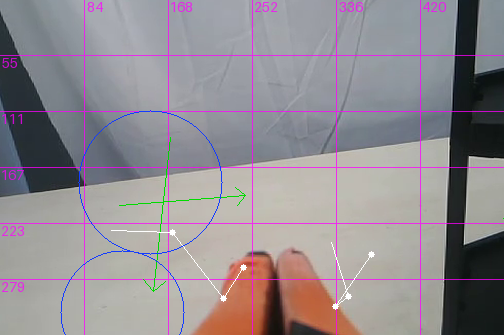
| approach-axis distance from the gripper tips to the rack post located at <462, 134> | 186 mm. |
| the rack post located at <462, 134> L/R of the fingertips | Right. |
